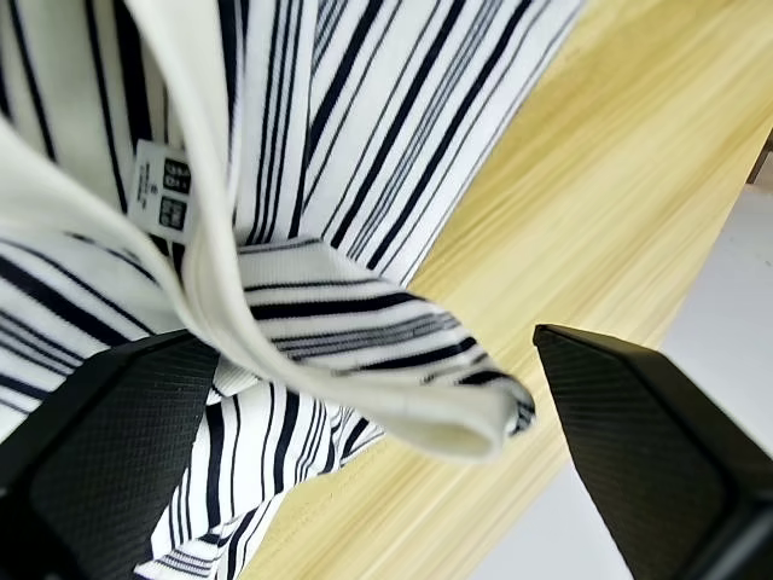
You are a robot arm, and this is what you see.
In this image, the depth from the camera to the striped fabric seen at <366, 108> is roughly 9.4 centimeters.
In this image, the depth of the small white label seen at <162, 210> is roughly 7.9 centimeters.
